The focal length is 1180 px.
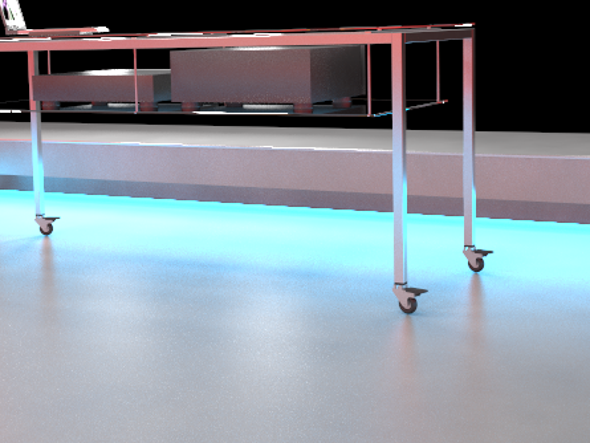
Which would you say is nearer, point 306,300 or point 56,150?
point 306,300

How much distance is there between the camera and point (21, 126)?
5.59 metres

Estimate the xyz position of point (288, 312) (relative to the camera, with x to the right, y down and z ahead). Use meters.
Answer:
(-0.02, 0.22, 2.91)

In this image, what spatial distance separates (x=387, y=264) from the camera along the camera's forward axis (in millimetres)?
3468

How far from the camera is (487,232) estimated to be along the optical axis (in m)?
3.96

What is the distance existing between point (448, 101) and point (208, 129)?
1.07 metres

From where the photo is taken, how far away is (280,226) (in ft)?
13.6

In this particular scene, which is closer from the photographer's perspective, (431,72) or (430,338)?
(430,338)

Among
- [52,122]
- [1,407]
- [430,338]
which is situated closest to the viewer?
[1,407]

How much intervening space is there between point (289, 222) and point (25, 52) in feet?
7.30

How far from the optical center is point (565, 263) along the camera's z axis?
136 inches

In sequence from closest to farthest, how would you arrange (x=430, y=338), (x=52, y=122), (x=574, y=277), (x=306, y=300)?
(x=430, y=338)
(x=306, y=300)
(x=574, y=277)
(x=52, y=122)

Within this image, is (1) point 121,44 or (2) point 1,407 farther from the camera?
(1) point 121,44

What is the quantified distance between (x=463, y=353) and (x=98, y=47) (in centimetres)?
132

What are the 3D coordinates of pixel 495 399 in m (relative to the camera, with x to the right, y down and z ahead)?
(0.37, 0.33, 2.24)

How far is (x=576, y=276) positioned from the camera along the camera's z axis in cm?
328

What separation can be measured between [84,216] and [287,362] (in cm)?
211

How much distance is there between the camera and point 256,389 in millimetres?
2306

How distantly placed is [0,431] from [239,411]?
1.42 ft

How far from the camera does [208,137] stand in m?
4.83

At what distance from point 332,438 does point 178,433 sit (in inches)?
10.5

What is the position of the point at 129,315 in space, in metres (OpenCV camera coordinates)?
(-0.41, 0.23, 2.90)

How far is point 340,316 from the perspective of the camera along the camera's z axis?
2.87 m
